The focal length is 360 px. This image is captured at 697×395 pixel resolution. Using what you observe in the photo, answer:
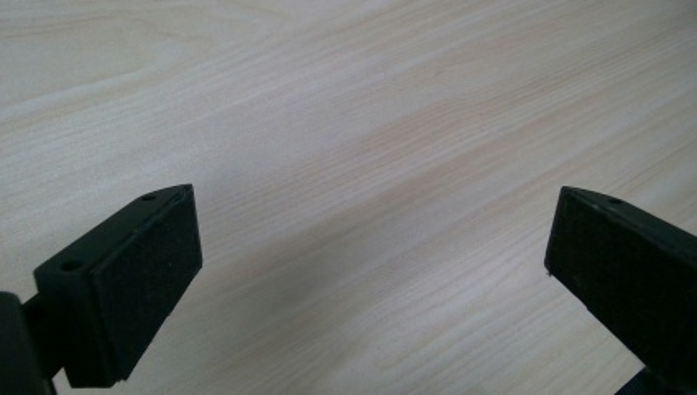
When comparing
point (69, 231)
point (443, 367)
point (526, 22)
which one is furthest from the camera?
point (526, 22)

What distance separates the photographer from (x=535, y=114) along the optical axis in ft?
0.653

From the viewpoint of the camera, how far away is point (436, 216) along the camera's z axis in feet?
0.560

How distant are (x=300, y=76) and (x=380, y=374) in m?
0.138

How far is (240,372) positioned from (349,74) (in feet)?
0.462

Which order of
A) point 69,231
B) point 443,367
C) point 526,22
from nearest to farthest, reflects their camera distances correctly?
1. point 69,231
2. point 443,367
3. point 526,22

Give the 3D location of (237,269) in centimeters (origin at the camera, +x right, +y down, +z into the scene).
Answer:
(-4.5, 2.9, 14.5)

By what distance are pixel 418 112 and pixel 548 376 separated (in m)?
0.140

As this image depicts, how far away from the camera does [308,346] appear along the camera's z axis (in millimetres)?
144

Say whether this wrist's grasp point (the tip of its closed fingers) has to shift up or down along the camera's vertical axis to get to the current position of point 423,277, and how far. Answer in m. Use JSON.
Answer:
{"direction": "down", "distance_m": 0.034}

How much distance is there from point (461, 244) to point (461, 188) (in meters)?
0.028

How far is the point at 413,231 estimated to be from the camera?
16.6 centimetres

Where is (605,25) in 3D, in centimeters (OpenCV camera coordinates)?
(16.7, -11.2, 23.0)

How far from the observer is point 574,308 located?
176 mm

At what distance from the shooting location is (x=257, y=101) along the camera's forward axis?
163 millimetres

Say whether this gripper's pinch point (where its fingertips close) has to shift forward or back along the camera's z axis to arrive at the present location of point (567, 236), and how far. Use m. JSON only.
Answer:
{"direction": "back", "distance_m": 0.023}

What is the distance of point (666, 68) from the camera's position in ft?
0.767

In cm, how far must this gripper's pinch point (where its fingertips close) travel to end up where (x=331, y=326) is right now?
6.5

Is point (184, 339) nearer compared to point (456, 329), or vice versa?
point (184, 339)

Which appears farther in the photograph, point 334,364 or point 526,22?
point 526,22

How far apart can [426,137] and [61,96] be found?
0.160 meters

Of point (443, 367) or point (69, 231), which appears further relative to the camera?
point (443, 367)

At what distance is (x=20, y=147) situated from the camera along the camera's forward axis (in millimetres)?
137

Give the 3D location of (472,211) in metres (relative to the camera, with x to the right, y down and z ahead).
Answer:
(0.061, 0.007, 0.176)

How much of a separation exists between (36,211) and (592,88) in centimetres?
28.6

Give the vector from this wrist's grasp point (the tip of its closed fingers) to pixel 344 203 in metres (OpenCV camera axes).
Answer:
(-0.012, 0.001, 0.050)

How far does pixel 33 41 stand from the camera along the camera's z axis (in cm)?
14.7
